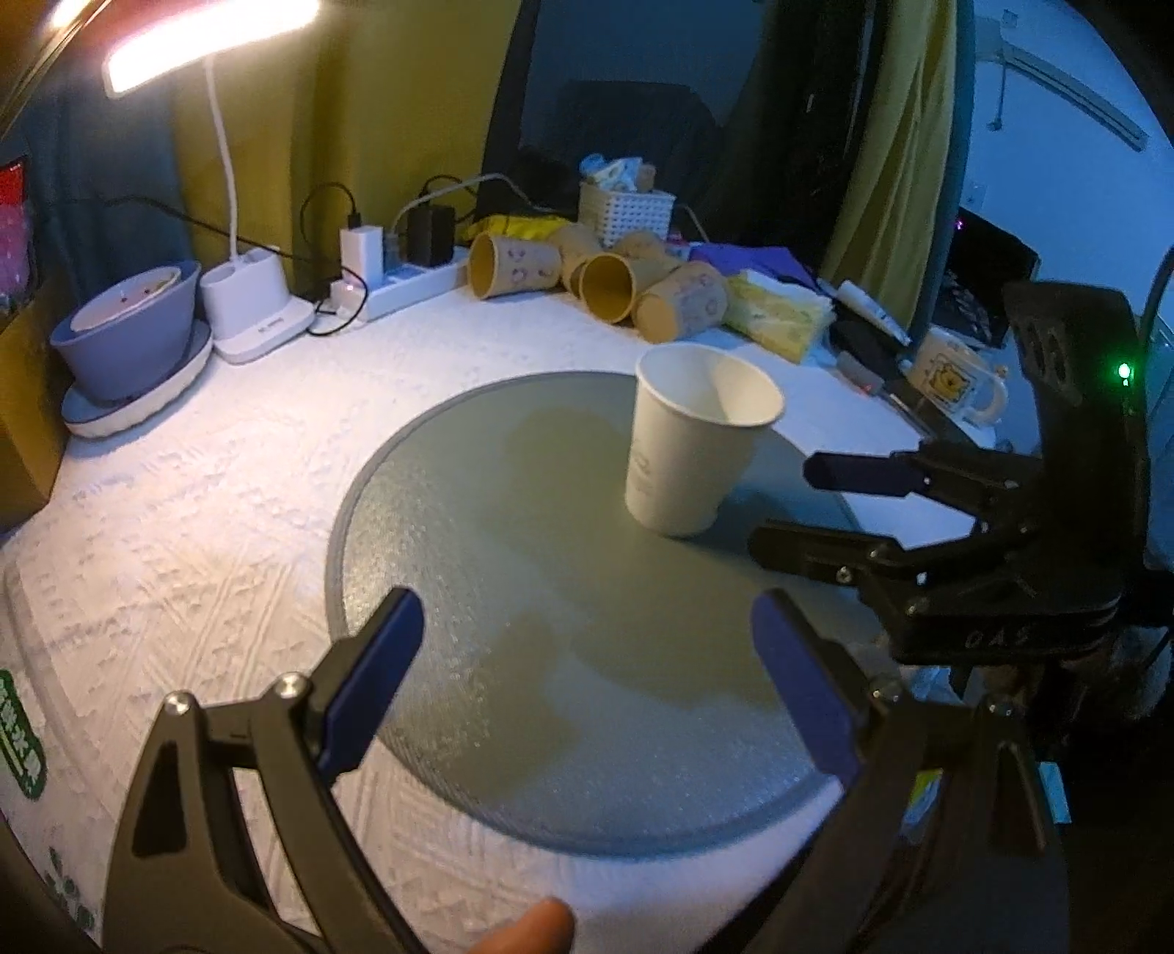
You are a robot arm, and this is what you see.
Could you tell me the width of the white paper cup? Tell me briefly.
Just about 6 centimeters.

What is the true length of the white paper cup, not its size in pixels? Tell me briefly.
10 centimeters end to end.

